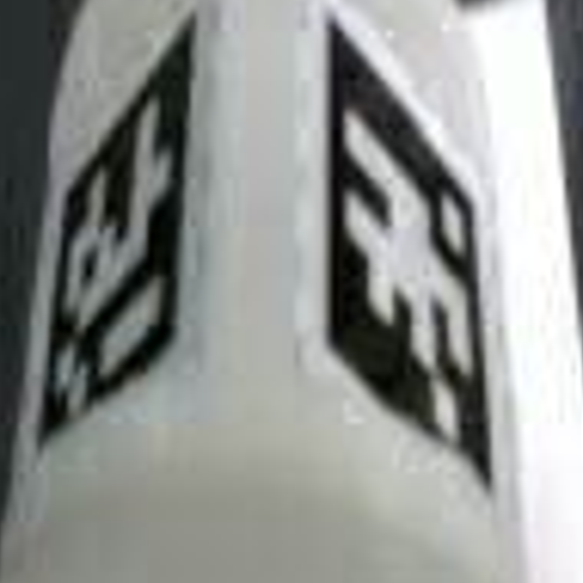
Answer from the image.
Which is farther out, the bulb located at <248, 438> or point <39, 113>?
Point <39, 113>.

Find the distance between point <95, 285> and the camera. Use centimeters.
7.7 cm.

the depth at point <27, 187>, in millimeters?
189 mm.

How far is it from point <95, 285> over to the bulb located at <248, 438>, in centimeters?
1.9 cm.

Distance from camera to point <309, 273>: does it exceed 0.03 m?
Yes.

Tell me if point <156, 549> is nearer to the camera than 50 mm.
No.

